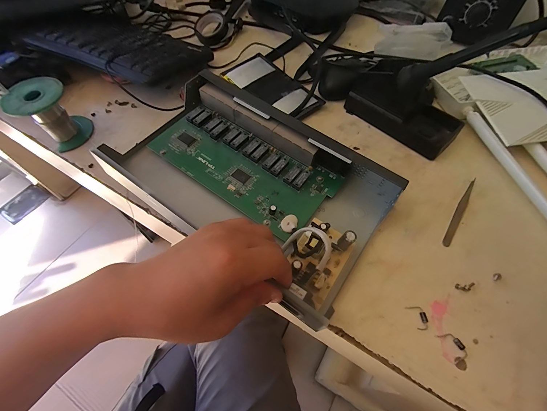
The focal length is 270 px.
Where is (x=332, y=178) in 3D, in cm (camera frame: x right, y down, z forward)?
(7.1, -3.2, 32.1)

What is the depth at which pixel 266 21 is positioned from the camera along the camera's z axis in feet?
1.713

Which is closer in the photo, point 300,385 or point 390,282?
point 390,282

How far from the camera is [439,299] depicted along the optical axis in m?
0.262

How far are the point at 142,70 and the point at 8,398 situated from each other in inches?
14.47

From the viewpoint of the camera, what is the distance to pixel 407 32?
0.403m

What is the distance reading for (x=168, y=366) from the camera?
0.439 meters

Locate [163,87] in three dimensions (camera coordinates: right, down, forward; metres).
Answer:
(-0.171, -0.184, 0.418)

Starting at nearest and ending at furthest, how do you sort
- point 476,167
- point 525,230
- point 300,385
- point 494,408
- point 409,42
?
point 494,408 → point 525,230 → point 476,167 → point 409,42 → point 300,385

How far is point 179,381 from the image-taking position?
41.9cm

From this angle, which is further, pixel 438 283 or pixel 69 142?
pixel 69 142

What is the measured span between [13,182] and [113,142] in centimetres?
121.1

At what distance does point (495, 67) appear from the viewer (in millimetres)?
419

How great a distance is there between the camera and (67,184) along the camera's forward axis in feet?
3.590

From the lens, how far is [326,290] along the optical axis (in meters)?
0.257

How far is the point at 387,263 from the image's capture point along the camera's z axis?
0.918 ft

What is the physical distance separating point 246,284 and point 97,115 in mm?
369

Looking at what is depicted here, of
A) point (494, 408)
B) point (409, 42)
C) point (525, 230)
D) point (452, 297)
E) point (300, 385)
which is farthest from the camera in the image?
point (300, 385)

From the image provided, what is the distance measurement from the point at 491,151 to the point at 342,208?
0.220 m

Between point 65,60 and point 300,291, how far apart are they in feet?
1.567

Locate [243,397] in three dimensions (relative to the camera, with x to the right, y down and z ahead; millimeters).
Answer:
(-40, 255, 356)

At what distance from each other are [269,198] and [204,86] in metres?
0.174

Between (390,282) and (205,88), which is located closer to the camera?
(390,282)
